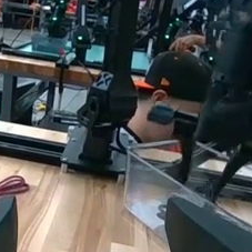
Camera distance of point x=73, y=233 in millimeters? 492
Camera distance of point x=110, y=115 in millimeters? 648
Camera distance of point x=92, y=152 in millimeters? 685
